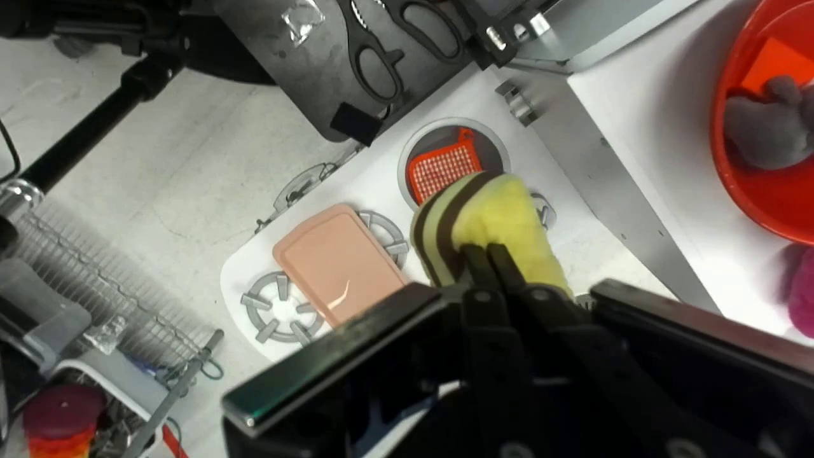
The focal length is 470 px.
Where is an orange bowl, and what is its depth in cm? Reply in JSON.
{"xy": [772, 193], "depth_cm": 25.9}
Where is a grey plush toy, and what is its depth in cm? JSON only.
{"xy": [767, 128], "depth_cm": 23.9}
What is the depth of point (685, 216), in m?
0.292
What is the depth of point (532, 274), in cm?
16.7
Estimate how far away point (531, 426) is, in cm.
7.5
